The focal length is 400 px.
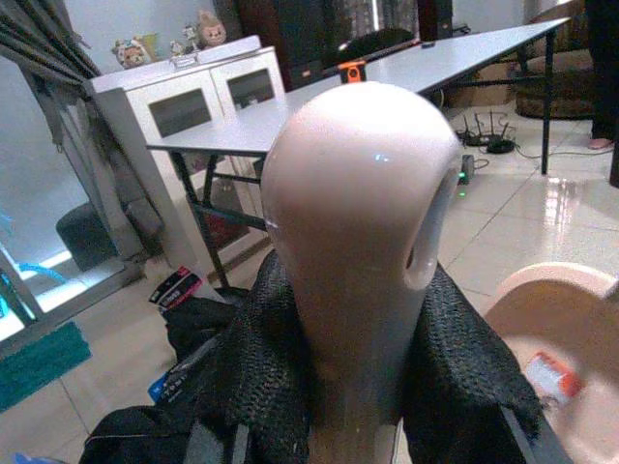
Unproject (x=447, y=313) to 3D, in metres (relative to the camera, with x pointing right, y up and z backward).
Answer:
(0.021, -0.013, -0.062)

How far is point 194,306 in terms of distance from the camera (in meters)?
0.996

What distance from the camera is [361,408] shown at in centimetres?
6.7

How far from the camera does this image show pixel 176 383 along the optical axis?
854mm

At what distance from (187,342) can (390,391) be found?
980mm

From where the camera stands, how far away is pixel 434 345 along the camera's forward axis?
0.059 m

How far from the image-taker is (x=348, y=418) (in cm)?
6.8

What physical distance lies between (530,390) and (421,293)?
0.071 ft

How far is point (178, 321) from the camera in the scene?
1000mm

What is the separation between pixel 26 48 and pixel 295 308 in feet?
5.569

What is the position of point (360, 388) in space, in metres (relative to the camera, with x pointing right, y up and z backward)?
(0.008, -0.025, -0.064)

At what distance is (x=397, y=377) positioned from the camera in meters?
0.065

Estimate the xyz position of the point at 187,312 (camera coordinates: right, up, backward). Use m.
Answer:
(-0.320, -0.200, -0.996)

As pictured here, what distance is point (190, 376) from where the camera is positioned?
0.860 m

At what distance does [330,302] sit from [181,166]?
1.174 meters

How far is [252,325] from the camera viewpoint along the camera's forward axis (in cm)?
6.1
